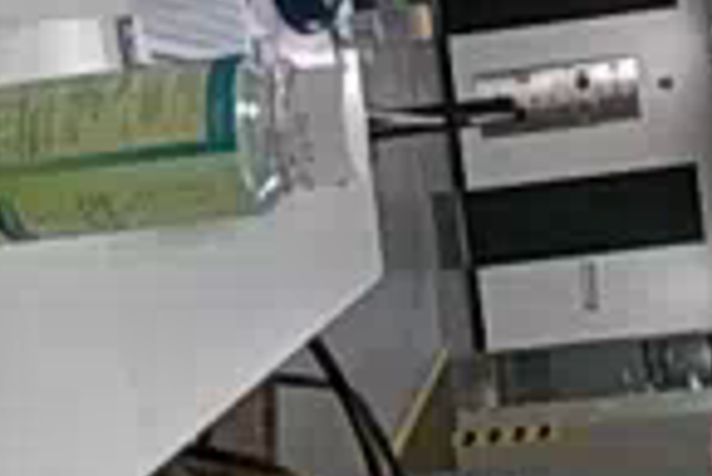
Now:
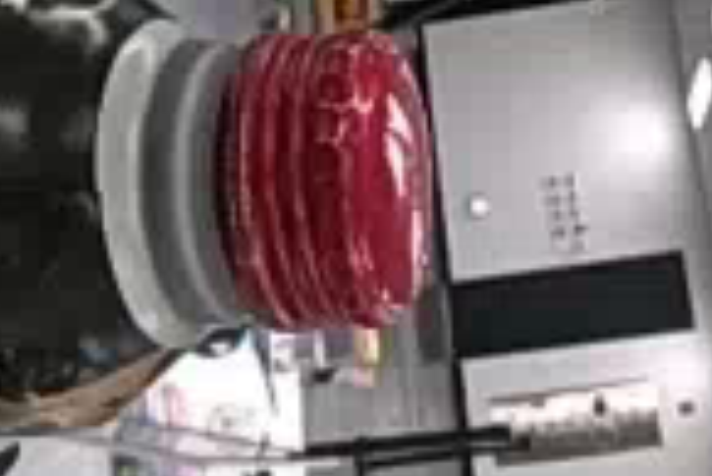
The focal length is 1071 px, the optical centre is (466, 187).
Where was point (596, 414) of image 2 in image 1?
[578, 89]
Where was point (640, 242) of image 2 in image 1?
out of view
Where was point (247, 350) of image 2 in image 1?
[327, 28]
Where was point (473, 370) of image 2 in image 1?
[460, 47]
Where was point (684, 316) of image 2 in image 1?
out of view
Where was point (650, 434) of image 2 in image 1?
[630, 107]
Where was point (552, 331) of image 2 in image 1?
[539, 9]
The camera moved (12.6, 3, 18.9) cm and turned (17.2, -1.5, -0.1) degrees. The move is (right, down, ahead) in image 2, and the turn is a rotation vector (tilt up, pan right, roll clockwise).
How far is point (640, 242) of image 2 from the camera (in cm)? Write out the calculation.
Same point in image 1: out of view, so can't triangulate
Estimated depth ≈ 772.6 cm
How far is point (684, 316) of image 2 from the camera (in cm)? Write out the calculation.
Same point in image 1: out of view, so can't triangulate
Estimated depth ≈ 770.3 cm
